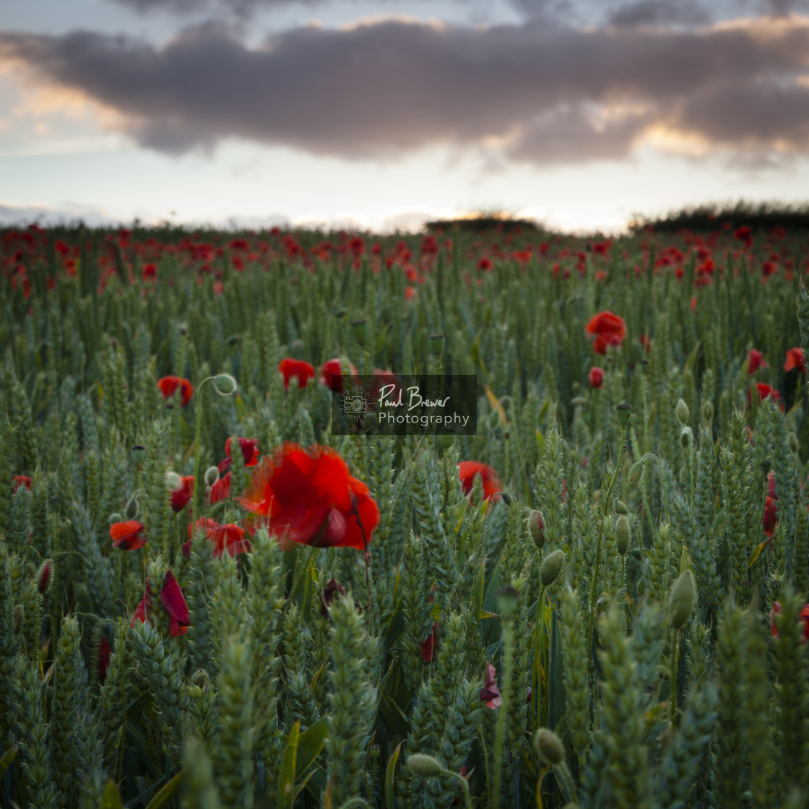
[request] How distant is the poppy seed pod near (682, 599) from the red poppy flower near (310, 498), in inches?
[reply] 7.0 inches.
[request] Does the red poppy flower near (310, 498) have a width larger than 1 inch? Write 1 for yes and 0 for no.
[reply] 1
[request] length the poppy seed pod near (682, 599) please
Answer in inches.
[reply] 0.9 inches.
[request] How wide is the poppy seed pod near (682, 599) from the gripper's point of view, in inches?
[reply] 0.4 inches.
